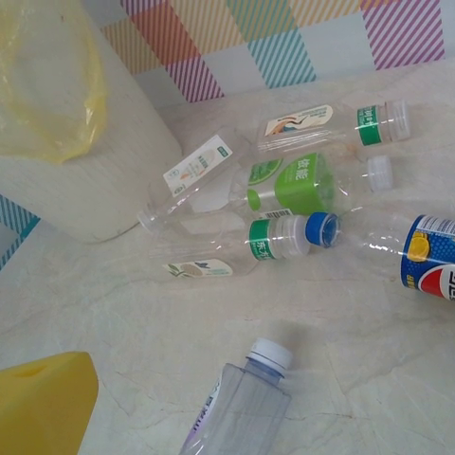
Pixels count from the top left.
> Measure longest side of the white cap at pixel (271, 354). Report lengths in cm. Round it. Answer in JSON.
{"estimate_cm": 3}
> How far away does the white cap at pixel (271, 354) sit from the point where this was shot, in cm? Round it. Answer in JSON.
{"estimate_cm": 28}
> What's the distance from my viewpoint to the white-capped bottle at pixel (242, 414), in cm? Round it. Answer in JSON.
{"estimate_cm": 25}
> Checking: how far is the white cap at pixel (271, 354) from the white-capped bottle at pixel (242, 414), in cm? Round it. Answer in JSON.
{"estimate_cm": 5}
